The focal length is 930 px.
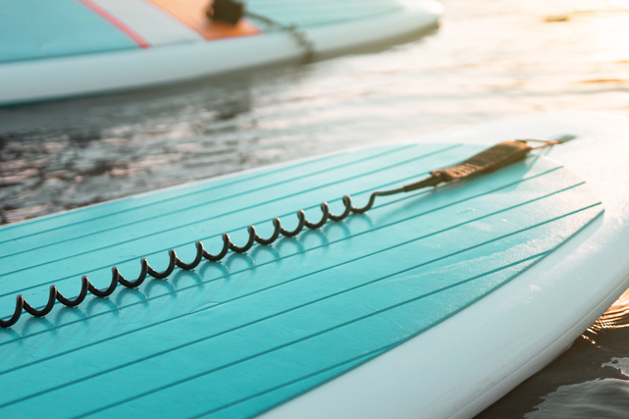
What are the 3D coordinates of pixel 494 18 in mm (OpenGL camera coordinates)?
(1503, 1605, -7786)

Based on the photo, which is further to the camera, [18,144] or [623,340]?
[18,144]

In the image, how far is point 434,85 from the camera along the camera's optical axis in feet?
19.9

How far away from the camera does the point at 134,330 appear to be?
2391 millimetres

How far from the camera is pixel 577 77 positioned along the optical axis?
19.7ft

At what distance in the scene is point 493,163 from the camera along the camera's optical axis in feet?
10.9

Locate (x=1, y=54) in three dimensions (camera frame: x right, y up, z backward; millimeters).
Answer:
(-1971, 977, -5837)

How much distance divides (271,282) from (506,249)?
74 cm

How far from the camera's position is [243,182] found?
344cm

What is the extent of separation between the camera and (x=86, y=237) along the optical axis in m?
2.98

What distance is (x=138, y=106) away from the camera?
591cm

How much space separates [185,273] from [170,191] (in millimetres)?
762

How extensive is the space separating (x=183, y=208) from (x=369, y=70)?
11.7ft

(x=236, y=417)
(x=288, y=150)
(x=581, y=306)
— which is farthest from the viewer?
(x=288, y=150)

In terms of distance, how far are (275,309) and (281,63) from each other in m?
4.30

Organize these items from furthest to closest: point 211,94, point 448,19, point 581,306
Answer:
point 448,19, point 211,94, point 581,306

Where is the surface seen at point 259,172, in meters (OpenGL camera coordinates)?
(-0.21, 0.14, -3.55)

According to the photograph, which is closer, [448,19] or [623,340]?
[623,340]

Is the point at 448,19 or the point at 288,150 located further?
the point at 448,19

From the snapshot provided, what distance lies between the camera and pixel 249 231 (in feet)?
9.32

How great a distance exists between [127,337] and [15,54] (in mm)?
4002

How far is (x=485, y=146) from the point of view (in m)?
3.63

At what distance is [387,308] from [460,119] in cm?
311
